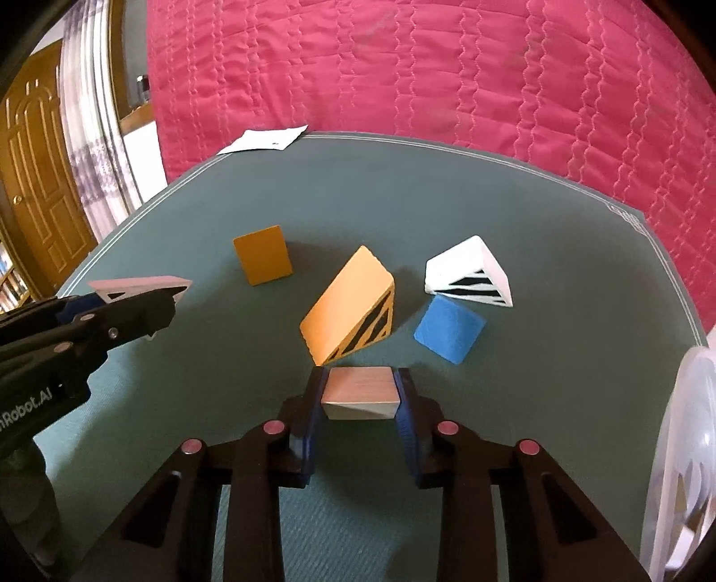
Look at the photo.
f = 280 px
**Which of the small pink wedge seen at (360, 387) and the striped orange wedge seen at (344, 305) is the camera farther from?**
The striped orange wedge.

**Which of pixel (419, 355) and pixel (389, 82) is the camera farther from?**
Pixel (389, 82).

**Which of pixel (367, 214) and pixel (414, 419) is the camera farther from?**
Pixel (367, 214).

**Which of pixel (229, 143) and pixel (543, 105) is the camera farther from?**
Pixel (229, 143).

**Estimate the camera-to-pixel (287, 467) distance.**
Roughly 6.6 cm.

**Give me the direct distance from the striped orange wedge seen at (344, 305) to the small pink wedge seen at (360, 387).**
Roughly 4.2 cm.

